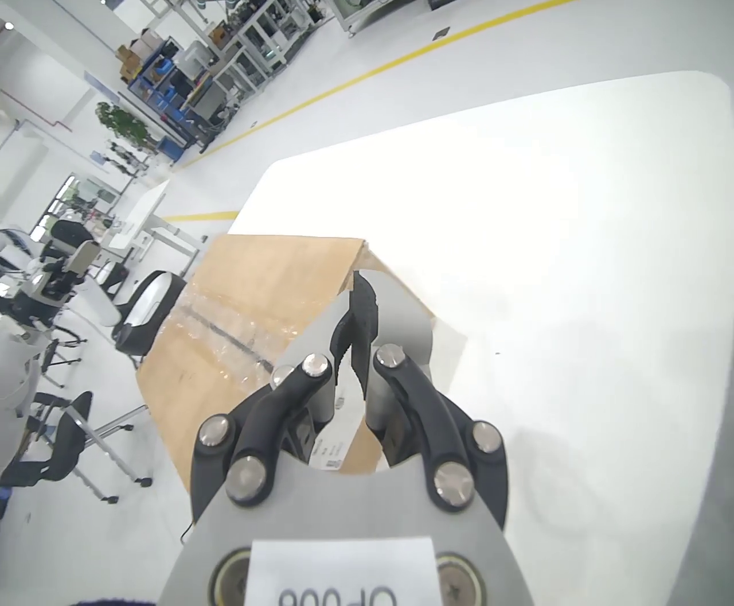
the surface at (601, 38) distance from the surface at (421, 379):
190 centimeters.
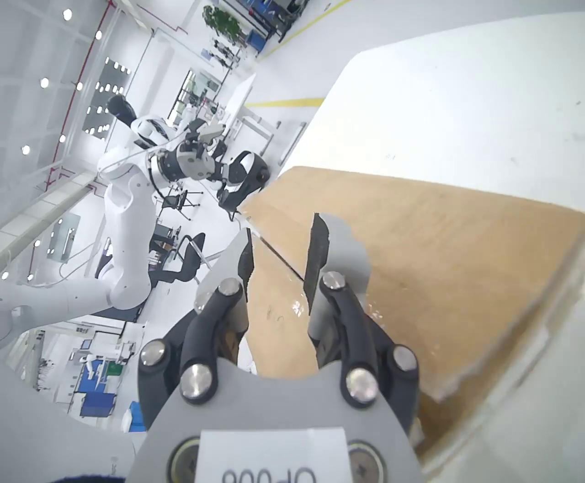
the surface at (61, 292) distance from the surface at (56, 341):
656 centimeters.
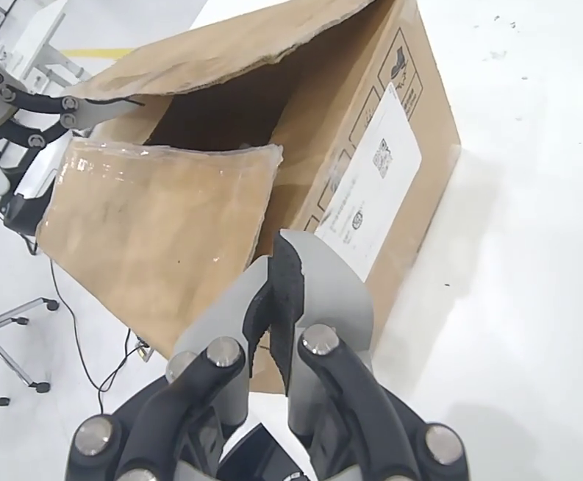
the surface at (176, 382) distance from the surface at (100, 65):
365 centimeters.
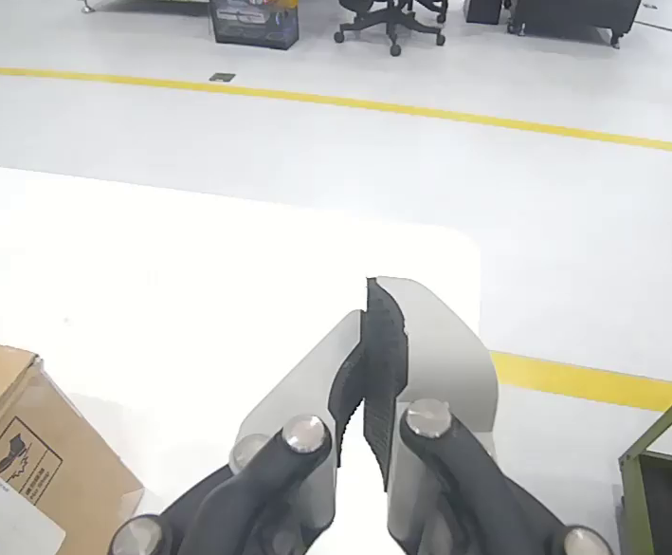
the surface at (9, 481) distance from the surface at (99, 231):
39 centimeters.
